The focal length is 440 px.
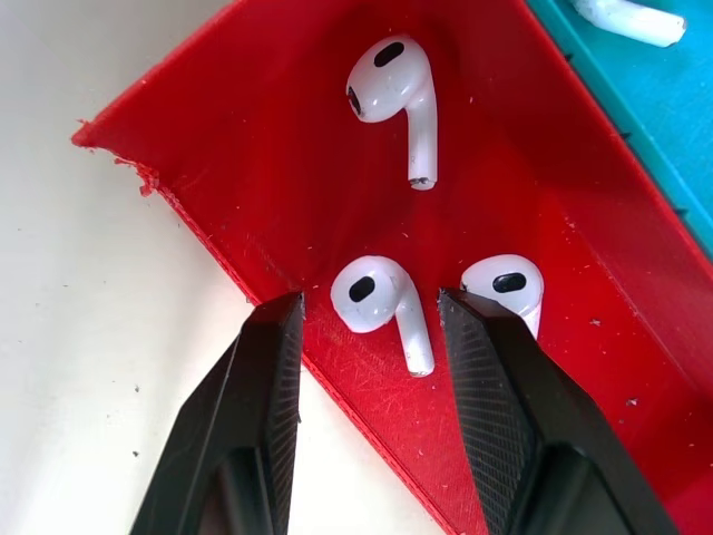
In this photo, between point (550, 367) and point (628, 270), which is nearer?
point (550, 367)

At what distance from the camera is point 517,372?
0.211 feet

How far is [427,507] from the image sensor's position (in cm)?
11.8

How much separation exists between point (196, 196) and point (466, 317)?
0.071 meters

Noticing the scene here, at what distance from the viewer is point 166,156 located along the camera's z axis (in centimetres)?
10.0

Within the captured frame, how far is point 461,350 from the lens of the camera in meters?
0.091

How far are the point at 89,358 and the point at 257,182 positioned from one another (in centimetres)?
6.9

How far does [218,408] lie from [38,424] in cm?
9.6

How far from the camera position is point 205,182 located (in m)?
0.109

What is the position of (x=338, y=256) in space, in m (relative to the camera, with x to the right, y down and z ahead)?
(-0.003, -0.003, 0.114)

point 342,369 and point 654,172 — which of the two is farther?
point 342,369

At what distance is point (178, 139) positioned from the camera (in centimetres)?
9.8

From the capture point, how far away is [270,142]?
109 mm

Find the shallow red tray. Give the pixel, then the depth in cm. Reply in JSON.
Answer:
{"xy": [255, 166], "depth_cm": 11.0}

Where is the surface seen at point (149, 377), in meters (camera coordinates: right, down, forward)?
(-0.056, 0.031, 0.122)

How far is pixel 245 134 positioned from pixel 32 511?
0.122 m

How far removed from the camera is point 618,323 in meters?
0.116

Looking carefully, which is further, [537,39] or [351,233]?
[351,233]
